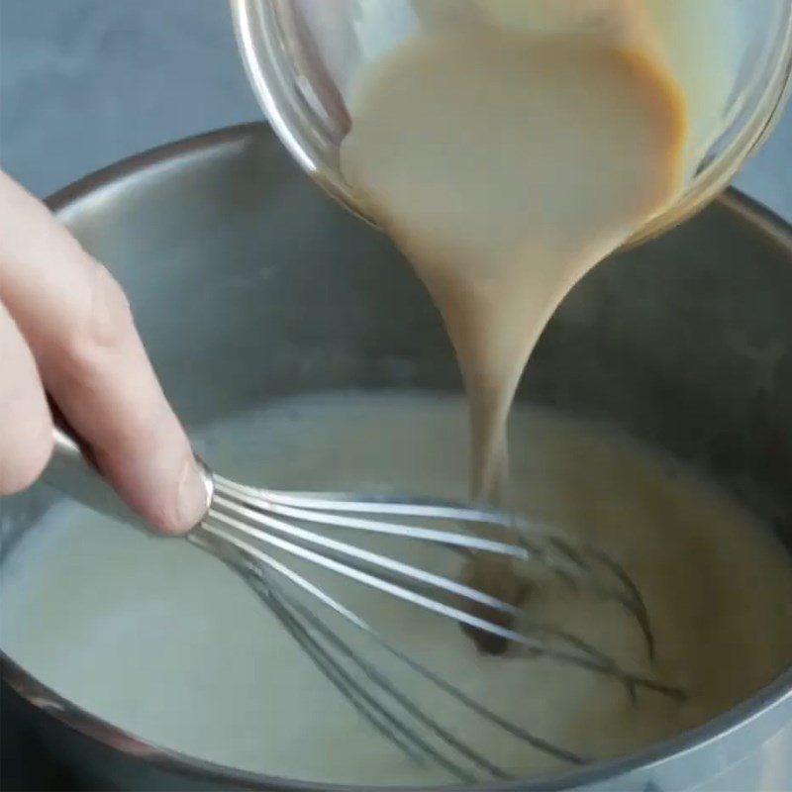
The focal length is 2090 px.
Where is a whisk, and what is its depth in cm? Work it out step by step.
Position in the image: (322, 546)
Edges: (49, 467), (683, 695)
Apparent span = √((683 - 49)² + (695 - 467)²) = 674 px
Real span ≈ 14.0 cm
Depth = focal length · real span / apparent span = 2090 · 14.0 / 674 = 43.4 cm
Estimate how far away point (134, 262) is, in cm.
46.9
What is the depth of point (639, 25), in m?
0.39
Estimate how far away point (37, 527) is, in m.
0.50
